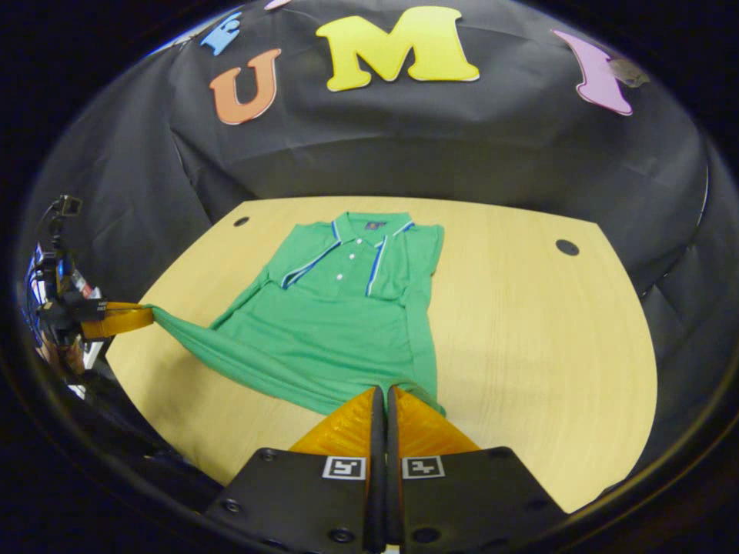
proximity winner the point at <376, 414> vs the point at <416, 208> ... the point at <376, 414>
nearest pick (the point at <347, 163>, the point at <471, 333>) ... the point at <471, 333>
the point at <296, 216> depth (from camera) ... 63.5 cm
